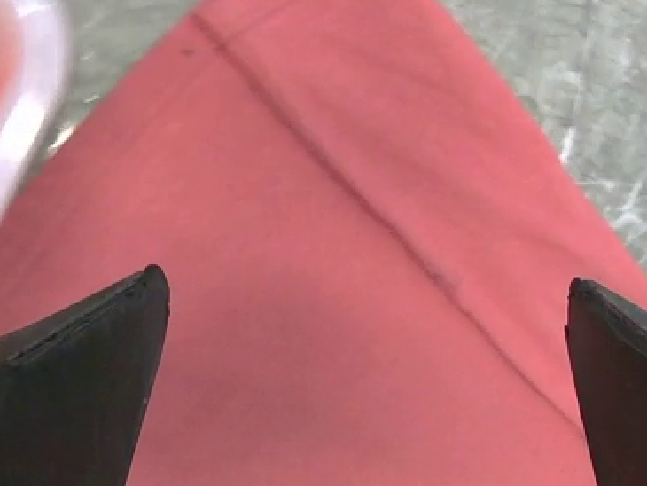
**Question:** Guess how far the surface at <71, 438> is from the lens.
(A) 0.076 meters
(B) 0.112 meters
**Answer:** B

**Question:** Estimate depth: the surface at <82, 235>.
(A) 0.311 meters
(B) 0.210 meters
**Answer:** A

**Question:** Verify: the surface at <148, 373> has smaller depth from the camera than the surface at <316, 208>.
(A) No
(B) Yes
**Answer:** B

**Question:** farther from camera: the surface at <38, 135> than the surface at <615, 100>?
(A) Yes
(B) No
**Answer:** B

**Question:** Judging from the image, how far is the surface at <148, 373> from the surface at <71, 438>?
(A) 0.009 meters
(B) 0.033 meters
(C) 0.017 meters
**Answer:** B

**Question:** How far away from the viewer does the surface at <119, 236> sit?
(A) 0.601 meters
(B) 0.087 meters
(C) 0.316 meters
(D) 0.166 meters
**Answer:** C

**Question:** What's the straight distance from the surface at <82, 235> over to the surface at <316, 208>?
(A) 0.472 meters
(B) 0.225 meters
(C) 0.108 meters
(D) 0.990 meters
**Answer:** C

